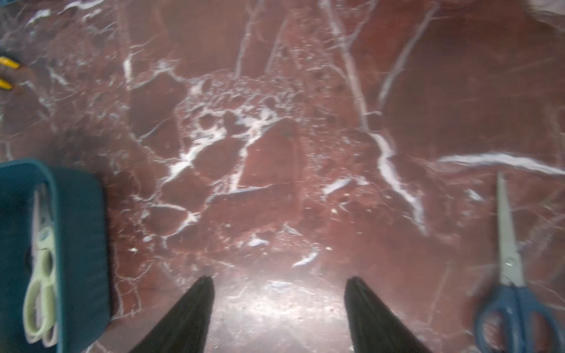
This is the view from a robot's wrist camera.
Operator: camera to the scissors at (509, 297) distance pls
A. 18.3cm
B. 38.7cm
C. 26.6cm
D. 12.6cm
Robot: A
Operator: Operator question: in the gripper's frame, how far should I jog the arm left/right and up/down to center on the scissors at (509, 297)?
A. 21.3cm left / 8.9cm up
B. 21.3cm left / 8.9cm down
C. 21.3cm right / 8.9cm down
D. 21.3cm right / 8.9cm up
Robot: C
